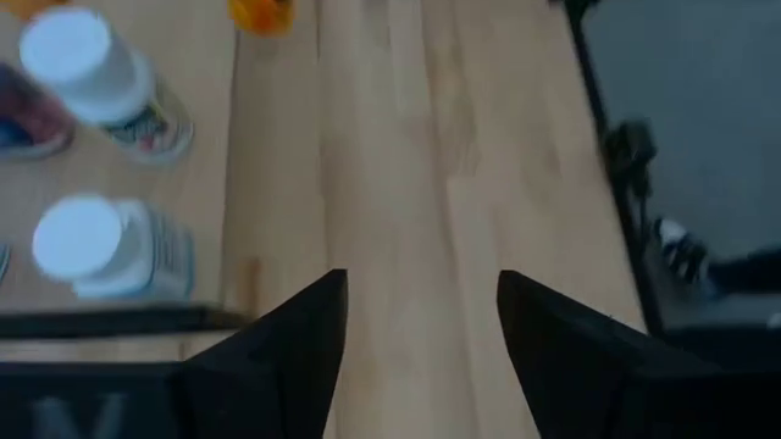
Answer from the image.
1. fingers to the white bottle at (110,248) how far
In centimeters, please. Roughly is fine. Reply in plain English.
Around 16 centimetres to the white bottle at (110,248).
